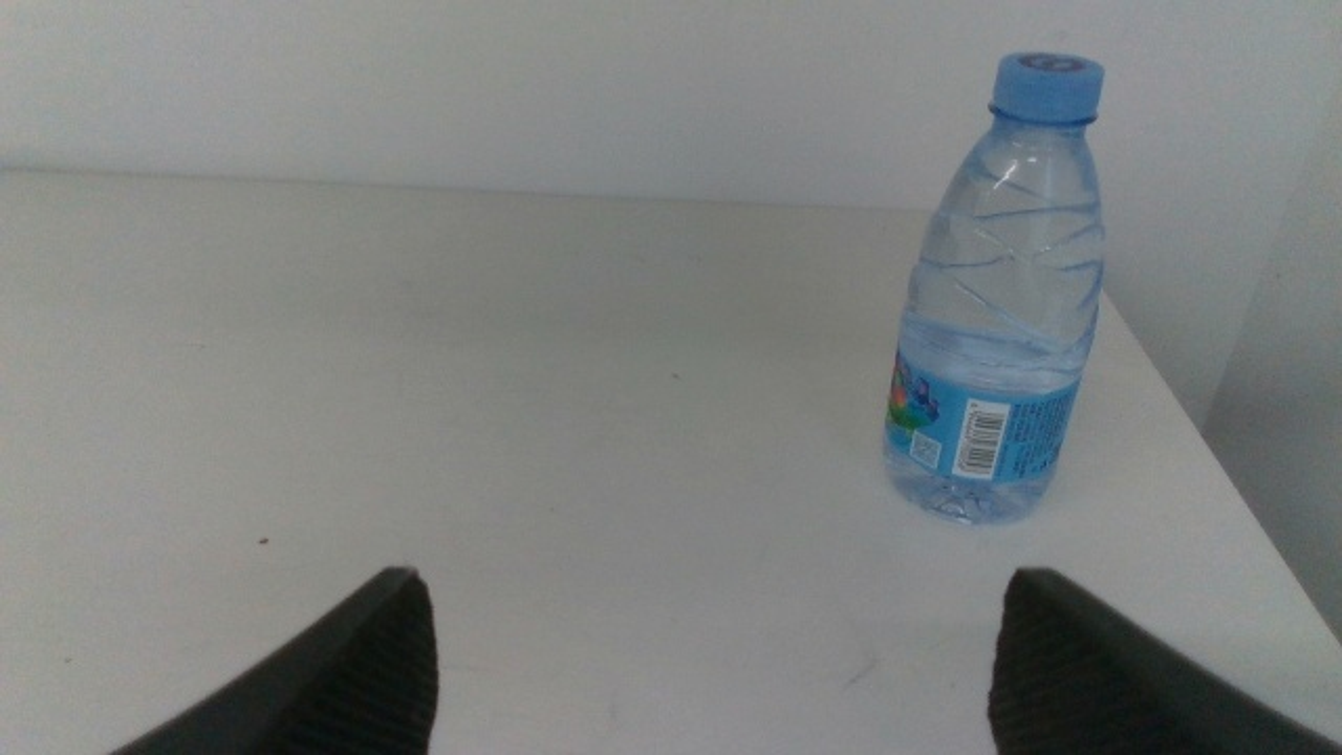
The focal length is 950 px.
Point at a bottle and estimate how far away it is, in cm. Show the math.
Position in the image: (1003, 282)
Edges: (960, 521), (1049, 53)
Span in the image = sqrt((1049 - 960)**2 + (521 - 53)**2) = 476 px
Actual span ~ 16.7 cm
Depth = focal length * actual span / span in the image = 950 * 16.7 / 476 = 33.3 cm
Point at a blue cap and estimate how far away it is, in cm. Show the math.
Position in the image: (1045, 91)
Edges: (997, 81), (1099, 94)
Span in the image = sqrt((1099 - 997)**2 + (94 - 81)**2) = 103 px
Actual span ~ 3.0 cm
Depth = focal length * actual span / span in the image = 950 * 3.0 / 103 = 27.7 cm
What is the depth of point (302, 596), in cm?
32.4
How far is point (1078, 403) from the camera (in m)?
0.44
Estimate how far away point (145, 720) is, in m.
0.28
